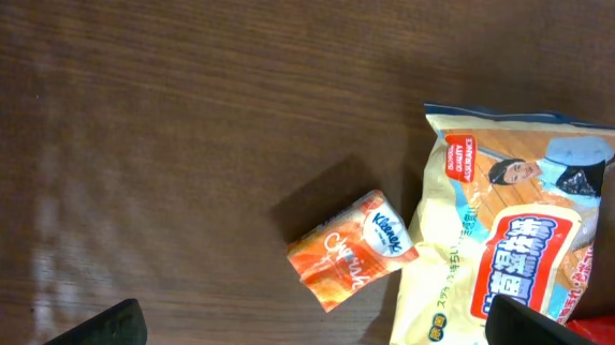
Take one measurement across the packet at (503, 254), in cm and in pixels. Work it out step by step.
Actual size ~ 11.9 cm
Opposite edges: (412, 239), (591, 269)
Apparent size = sqrt((591 - 412)**2 + (269 - 239)**2) = 181 px
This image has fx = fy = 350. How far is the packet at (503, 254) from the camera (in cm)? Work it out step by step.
Distance from the camera = focal length * actual size / apparent size = 350 * 11.9 / 181 = 23.0 cm
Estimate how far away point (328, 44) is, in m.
0.23
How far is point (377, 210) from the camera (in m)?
0.22
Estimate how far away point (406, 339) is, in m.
0.25
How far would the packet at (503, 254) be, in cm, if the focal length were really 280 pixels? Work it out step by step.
Distance from the camera = focal length * actual size / apparent size = 280 * 11.9 / 181 = 18.4 cm
